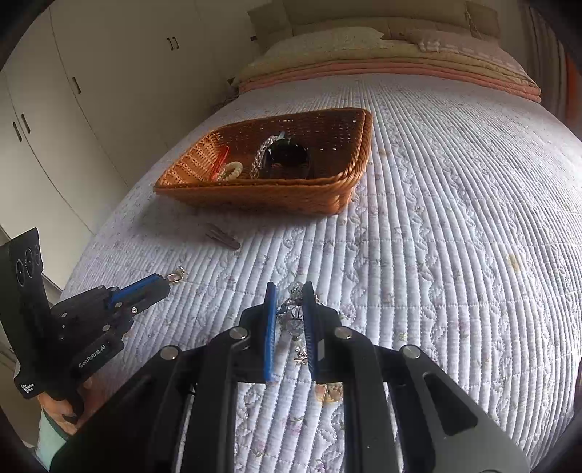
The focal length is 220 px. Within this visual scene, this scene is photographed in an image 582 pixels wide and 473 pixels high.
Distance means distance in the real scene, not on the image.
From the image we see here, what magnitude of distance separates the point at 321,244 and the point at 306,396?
0.453ft

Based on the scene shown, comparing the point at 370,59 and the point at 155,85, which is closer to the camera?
the point at 370,59

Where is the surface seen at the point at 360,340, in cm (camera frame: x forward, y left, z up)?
(7.4, -2.6, -3.9)

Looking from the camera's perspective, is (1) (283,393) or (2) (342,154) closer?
(1) (283,393)

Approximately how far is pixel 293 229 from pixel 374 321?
0.127m

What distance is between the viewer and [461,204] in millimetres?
199

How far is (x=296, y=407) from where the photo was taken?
12.4 cm

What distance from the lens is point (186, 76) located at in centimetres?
126.5

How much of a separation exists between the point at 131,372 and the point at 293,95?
84.1 centimetres

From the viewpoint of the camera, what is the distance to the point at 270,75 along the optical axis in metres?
0.928

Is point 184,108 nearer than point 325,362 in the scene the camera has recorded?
No

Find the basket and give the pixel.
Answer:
[291, 197]

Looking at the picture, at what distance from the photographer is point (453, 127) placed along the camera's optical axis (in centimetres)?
31.6

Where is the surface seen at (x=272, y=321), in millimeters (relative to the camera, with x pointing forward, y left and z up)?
(88, 7, -35)

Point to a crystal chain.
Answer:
[260,151]

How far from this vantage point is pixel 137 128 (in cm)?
101.9

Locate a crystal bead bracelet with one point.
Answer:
(293,313)

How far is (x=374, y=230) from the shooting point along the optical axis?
0.208 metres

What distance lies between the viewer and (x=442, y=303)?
142 millimetres

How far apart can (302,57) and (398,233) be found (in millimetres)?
1081
